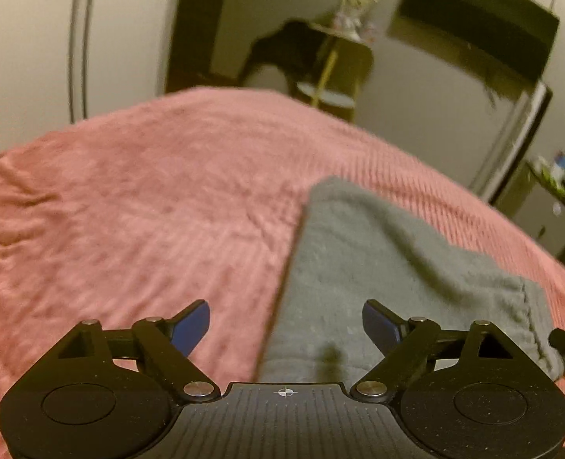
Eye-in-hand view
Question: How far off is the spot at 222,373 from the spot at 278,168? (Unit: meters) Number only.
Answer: 0.312

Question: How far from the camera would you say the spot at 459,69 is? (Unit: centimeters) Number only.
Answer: 140.7

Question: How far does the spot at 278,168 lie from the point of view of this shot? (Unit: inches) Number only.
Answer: 17.2

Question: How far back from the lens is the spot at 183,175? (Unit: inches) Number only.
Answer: 14.9

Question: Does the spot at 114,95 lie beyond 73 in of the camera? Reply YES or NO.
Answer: NO.

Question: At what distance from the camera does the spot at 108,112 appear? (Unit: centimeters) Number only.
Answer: 110.8

